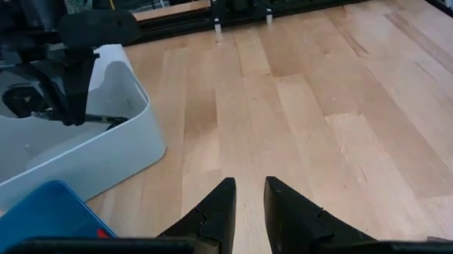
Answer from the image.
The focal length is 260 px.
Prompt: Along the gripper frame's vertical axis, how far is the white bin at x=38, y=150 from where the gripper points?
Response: 0.076 meters down

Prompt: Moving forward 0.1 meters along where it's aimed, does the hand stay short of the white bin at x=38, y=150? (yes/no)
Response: yes

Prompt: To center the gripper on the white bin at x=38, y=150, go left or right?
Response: left

